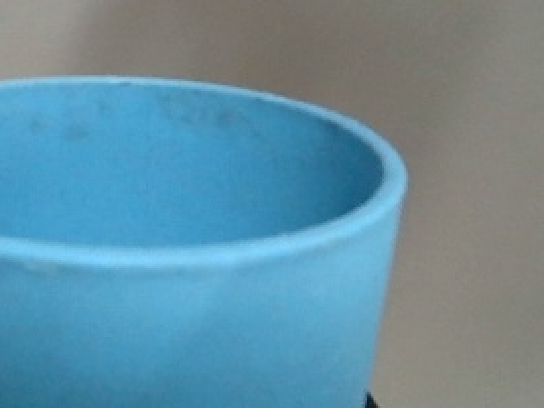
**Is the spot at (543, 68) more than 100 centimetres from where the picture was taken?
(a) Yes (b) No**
(b) No

